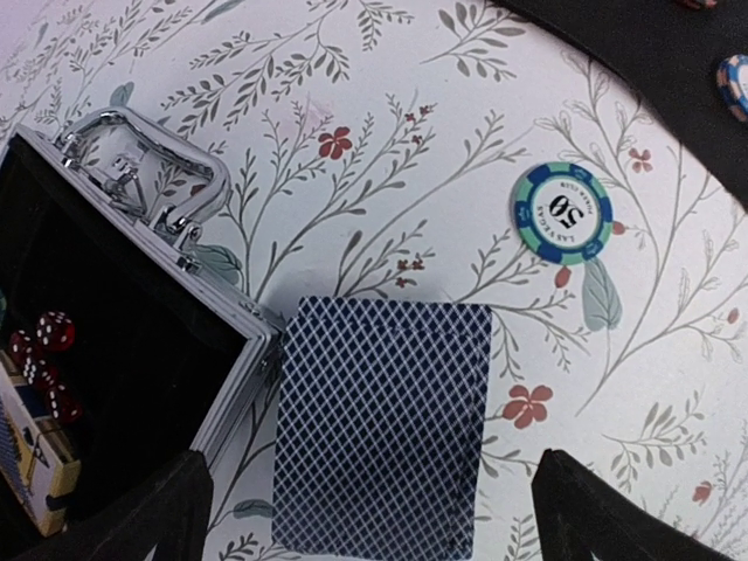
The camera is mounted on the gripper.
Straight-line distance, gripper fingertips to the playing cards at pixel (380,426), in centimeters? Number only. 2.5
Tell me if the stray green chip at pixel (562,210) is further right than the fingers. yes
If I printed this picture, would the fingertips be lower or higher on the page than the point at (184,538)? higher
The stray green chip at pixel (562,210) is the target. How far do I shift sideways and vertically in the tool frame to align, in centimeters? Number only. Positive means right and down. (7.1, -5.1)
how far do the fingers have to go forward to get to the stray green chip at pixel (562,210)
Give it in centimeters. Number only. 7.0
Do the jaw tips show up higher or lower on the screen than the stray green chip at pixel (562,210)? lower
